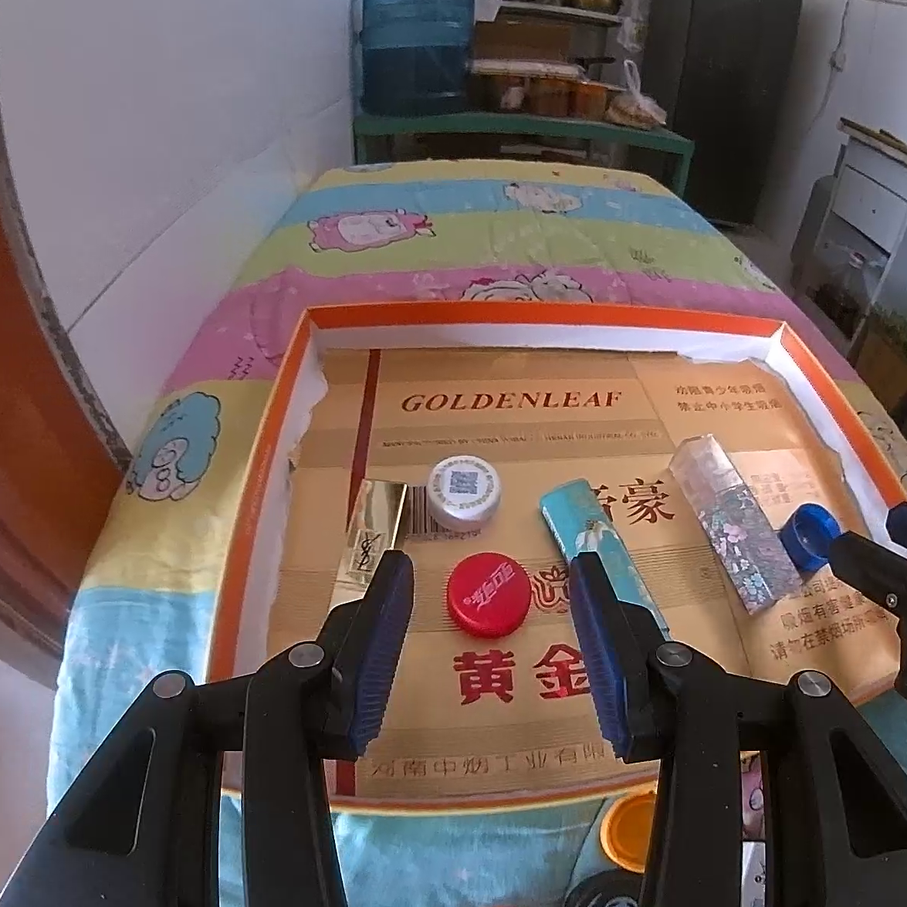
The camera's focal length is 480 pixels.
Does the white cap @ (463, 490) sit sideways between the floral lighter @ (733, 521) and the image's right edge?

no

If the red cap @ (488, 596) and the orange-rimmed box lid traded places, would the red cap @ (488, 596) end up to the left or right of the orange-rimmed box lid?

left

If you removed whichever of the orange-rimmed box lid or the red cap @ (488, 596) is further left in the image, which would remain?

the red cap

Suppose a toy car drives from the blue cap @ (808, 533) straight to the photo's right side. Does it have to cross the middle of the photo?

no

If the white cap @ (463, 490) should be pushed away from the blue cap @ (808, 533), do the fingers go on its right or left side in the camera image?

right

